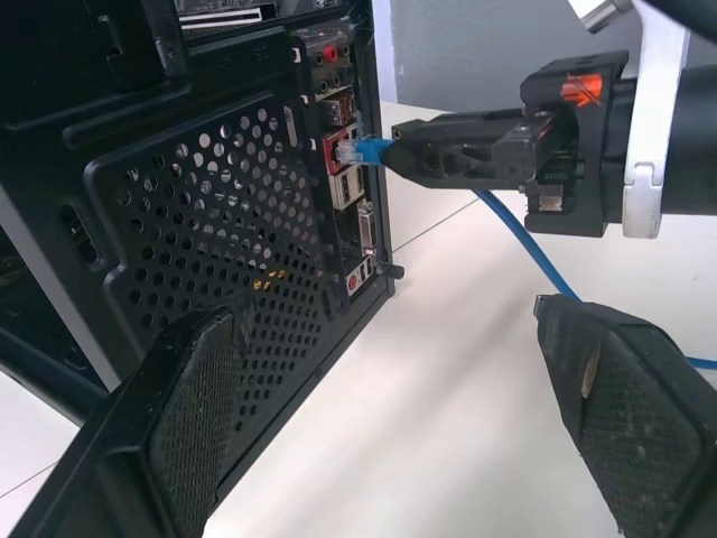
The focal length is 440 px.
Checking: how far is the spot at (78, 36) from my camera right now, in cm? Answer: 11.7
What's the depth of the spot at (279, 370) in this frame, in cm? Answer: 23.0
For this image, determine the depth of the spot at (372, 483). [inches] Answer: 8.3
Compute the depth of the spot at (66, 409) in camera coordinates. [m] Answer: 0.267
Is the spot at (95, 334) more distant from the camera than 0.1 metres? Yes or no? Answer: Yes
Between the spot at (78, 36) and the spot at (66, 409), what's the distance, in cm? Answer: 23.4
